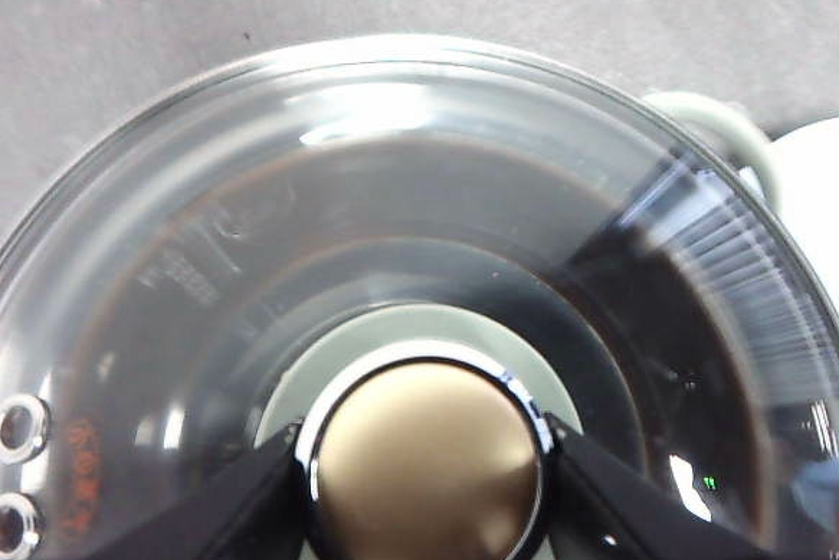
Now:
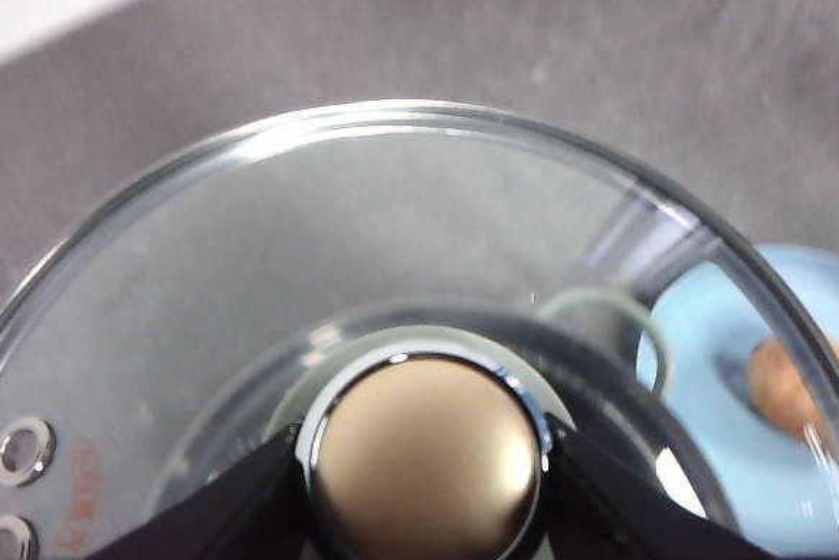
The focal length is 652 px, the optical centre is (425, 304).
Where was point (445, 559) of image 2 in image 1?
moved
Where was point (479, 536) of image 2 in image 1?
moved
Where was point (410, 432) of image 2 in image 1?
moved
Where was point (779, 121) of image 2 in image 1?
out of view
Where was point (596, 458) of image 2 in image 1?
on the gripper
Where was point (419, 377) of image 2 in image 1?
moved
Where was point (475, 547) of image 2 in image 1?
moved
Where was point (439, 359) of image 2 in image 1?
moved
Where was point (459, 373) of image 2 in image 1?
moved
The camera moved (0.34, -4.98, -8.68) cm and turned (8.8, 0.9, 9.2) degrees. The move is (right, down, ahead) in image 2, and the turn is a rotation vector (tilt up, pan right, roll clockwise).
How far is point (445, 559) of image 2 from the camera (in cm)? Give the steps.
Same point in image 1: it moved, so can't triangulate
Depth by eye ≈ 9.9 cm
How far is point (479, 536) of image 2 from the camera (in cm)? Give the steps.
Same point in image 1: it moved, so can't triangulate
Depth by eye ≈ 10.0 cm
